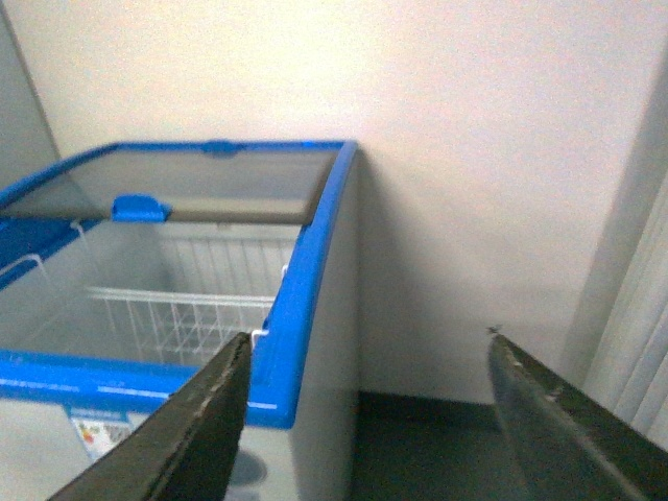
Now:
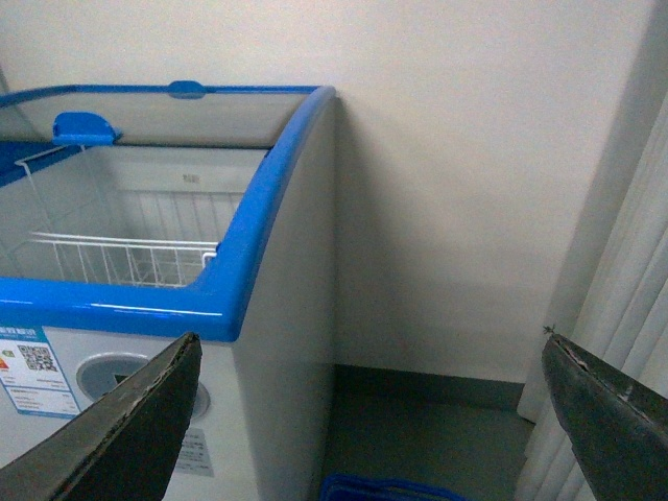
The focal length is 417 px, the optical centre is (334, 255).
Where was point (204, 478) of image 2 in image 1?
out of view
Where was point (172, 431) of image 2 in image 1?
on the gripper
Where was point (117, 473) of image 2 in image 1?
on the gripper
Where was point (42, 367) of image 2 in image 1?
hidden
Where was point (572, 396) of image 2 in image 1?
on the gripper
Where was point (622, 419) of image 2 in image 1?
on the gripper
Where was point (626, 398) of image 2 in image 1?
on the gripper
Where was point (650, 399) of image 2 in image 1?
on the gripper
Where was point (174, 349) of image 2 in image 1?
on the gripper
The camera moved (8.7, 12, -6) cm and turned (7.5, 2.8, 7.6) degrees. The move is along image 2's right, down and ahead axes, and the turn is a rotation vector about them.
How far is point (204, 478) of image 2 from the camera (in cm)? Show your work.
In image 1: out of view, so can't triangulate
Depth by eye ≈ 37.3 cm
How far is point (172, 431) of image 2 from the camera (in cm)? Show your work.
In image 1: it moves with the camera, so can't triangulate
Depth by eye ≈ 8.6 cm
